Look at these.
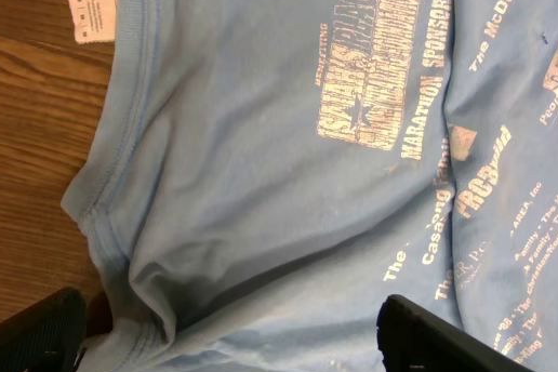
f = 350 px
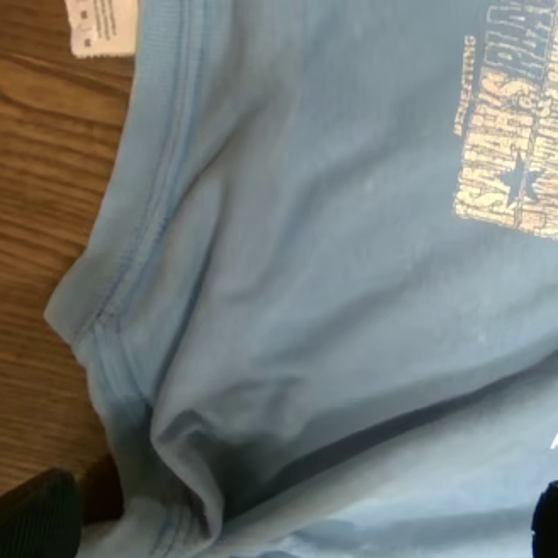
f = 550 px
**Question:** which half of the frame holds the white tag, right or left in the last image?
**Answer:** left

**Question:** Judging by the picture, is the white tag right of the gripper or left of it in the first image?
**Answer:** left

